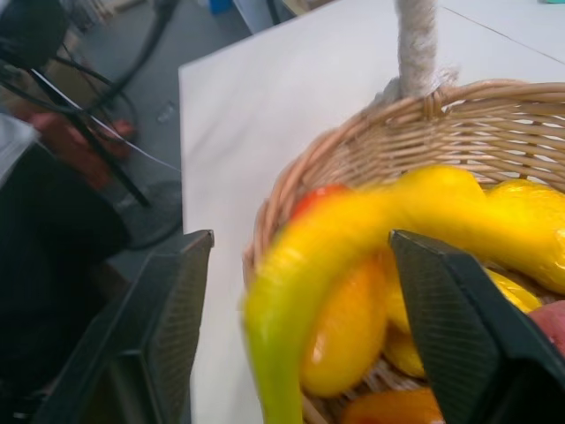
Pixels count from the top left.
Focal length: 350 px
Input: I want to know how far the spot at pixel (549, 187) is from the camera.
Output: Along the camera's viewing axis, the spot at pixel (549, 187) is 7.5 inches out.
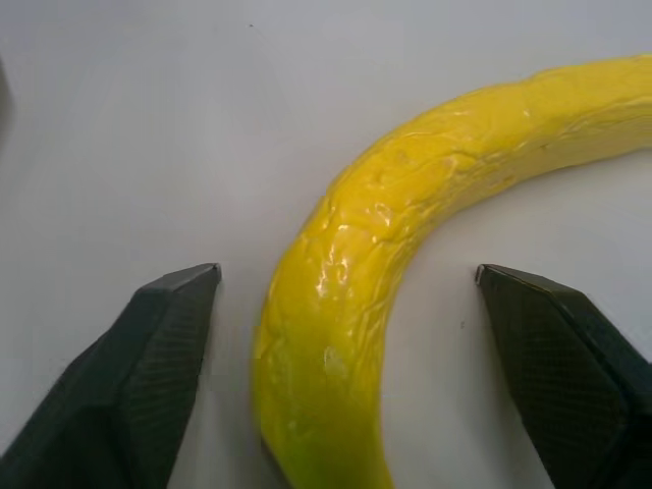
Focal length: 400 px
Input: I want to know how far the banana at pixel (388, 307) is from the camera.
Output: Along the camera's viewing axis, the banana at pixel (388, 307) is 3.3 inches out.
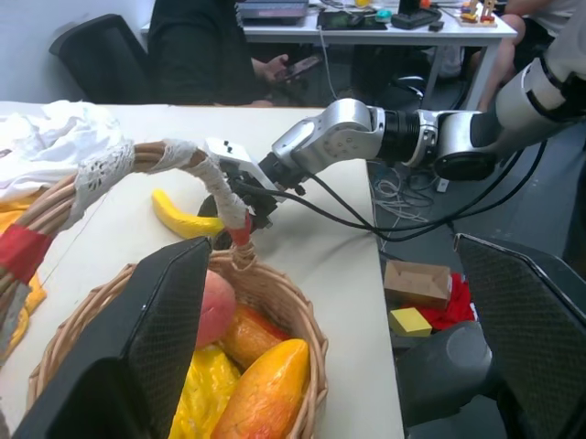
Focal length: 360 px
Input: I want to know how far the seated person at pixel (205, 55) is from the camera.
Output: Along the camera's viewing axis, the seated person at pixel (205, 55) is 38.6 inches out.
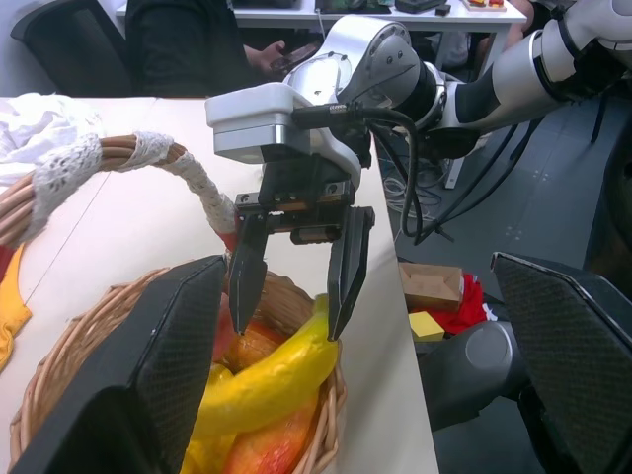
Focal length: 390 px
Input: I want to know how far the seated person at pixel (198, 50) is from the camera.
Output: Along the camera's viewing axis, the seated person at pixel (198, 50) is 37.6 inches out.
